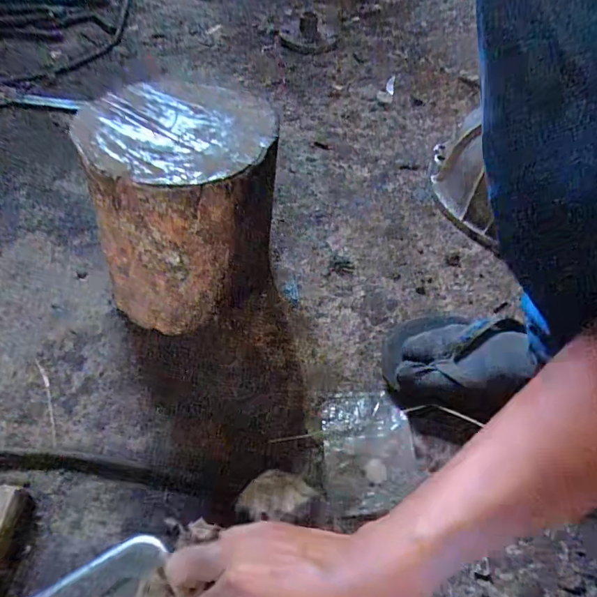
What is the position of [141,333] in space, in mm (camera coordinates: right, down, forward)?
(-177, 40, 495)

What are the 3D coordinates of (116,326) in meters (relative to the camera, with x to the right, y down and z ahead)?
(-0.210, 0.032, 0.503)

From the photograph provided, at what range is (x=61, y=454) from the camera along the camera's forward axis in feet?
1.355

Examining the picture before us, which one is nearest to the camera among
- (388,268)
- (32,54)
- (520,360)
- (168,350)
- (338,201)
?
(520,360)

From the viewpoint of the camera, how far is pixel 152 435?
43.0cm

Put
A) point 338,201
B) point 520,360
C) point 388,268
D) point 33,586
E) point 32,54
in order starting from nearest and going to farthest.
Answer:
point 33,586, point 520,360, point 388,268, point 338,201, point 32,54

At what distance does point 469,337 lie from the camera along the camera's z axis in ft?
1.503

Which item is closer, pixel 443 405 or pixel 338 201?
pixel 443 405

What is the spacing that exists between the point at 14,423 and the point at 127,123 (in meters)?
0.313

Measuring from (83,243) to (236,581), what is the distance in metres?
0.488

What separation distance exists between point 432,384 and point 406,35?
935 mm

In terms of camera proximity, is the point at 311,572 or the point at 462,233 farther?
the point at 462,233

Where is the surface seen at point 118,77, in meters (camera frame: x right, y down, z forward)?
(-0.364, -0.446, 0.882)

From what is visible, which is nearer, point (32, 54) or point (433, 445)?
point (433, 445)

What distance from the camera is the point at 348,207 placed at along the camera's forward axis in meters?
0.654

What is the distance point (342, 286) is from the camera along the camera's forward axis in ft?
1.833

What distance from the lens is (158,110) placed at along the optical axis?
432 mm

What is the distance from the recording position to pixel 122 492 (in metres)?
0.395

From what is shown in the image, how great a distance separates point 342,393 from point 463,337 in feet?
0.462

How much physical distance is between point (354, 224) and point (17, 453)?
1.593 ft

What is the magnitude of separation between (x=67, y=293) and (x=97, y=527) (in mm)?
280

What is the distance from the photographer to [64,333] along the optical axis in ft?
1.644

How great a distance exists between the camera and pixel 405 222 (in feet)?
2.104
